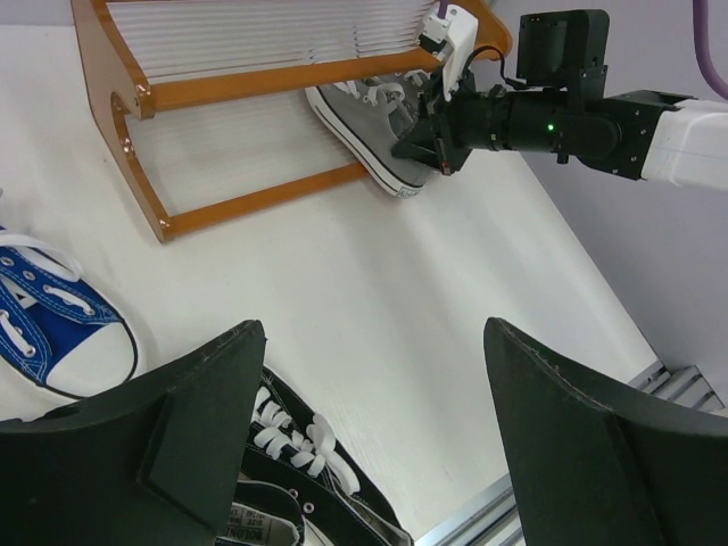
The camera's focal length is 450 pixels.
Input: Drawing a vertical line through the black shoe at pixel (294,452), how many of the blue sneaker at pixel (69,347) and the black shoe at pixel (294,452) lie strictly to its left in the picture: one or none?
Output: one
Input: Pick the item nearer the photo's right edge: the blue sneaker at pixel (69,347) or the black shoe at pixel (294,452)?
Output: the black shoe
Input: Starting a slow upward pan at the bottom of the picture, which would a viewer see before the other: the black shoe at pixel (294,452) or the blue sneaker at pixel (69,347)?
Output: the black shoe
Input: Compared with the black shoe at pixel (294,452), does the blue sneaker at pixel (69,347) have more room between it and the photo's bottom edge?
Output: yes
